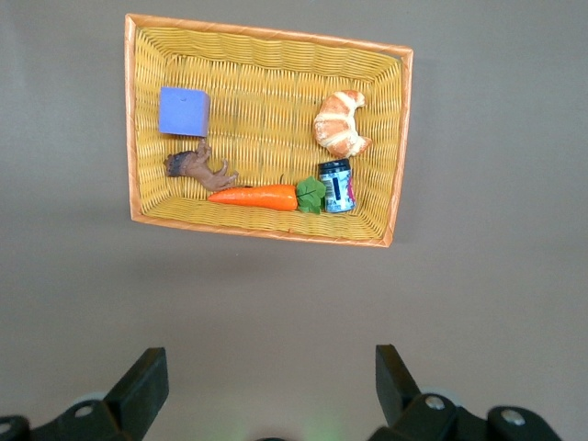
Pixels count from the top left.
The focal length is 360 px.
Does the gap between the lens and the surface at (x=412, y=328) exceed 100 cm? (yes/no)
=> no
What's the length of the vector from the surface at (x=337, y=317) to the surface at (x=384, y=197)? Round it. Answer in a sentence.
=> Measured in 3D, the distance from the surface at (x=337, y=317) to the surface at (x=384, y=197) is 23 cm.
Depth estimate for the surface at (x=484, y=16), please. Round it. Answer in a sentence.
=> In camera coordinates, the surface at (x=484, y=16) has a depth of 53 cm.
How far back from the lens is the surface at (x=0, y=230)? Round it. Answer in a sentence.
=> From the viewpoint of this photo, the surface at (x=0, y=230) is 58 cm away.
